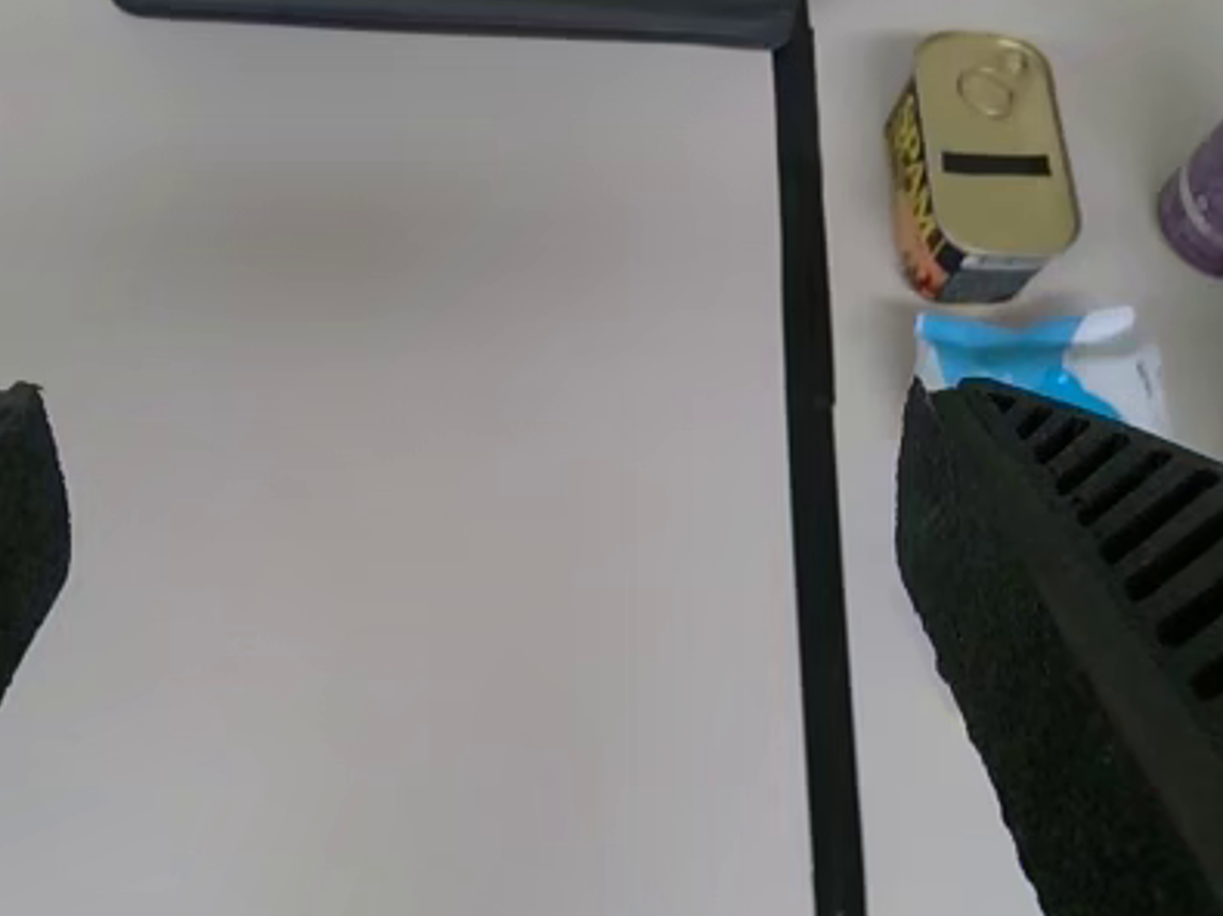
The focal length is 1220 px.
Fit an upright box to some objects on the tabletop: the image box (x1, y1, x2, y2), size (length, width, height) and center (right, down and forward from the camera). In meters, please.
gold rectangular tin can: [886, 31, 1081, 303]; [0.103, 0.064, 0.048]; [0.141, -0.111, 0.483] m

